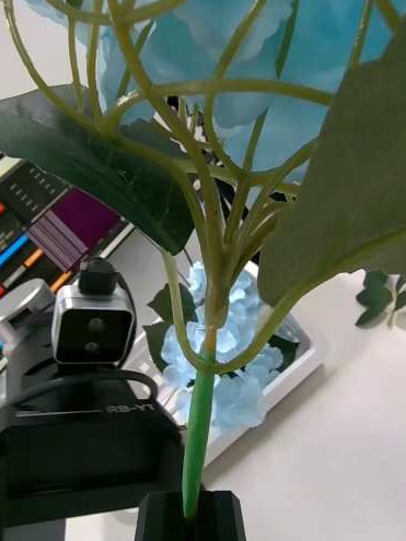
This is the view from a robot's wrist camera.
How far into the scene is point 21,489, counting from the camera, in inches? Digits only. 8.9
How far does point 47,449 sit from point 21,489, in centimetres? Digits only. 2.7
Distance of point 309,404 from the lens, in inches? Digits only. 20.7
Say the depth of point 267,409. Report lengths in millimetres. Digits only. 532
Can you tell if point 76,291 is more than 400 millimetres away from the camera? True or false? False
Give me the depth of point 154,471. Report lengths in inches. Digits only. 10.0
